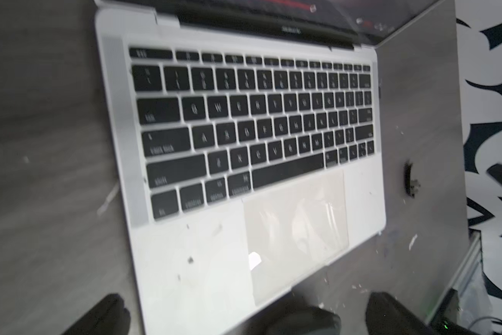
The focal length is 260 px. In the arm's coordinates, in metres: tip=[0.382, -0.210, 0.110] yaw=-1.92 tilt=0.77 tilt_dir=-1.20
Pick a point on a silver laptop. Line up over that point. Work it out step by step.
Silver laptop: pixel (241, 32)
Going straight down, the gripper lands at: (163, 248)
Offset right in the picture ≈ 0.059 m
Offset up in the picture ≈ 0.146 m
Picture right, in the arm's axes = (cos(yaw), sin(yaw)) = (cos(-1.92), sin(-1.92)) = (-0.342, -0.940)
Picture up, in the arm's axes = (-sin(yaw), cos(yaw)) = (0.940, -0.342)
Move = offset right * picture right + offset up * picture up = 0.059 * (-0.342, -0.940) + 0.146 * (0.940, -0.342) = (0.117, -0.105) m
Target = tip + move = (0.382, -0.210) + (0.117, -0.105) = (0.499, -0.315) m
Distance to move = sqrt(0.117^2 + (-0.105)^2) = 0.157 m
Lined up to begin with (within 0.02 m)? 0.157 >= 0.02, so no
